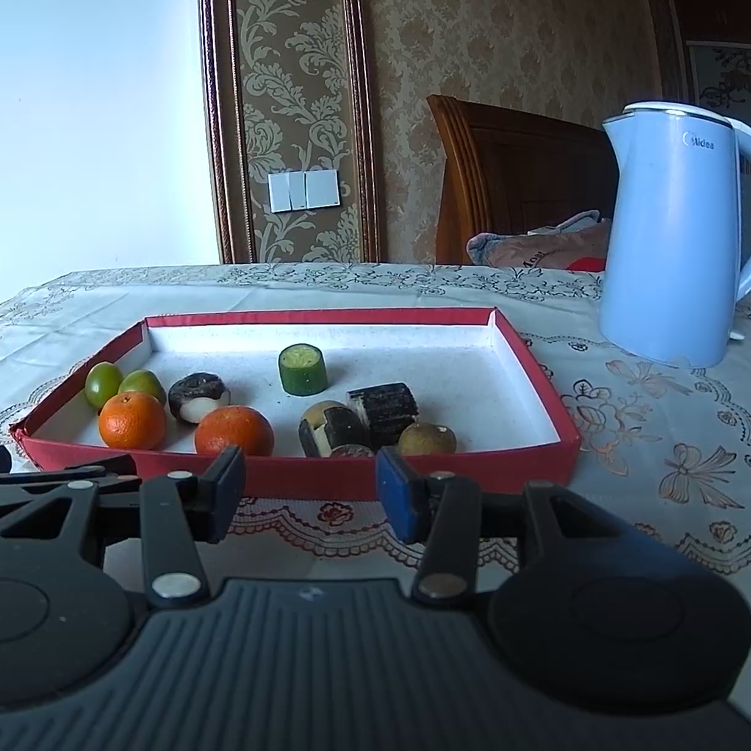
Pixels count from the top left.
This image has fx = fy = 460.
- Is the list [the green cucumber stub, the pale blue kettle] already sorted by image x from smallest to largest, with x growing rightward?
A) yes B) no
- A
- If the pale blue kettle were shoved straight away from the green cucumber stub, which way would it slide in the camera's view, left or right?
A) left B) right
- B
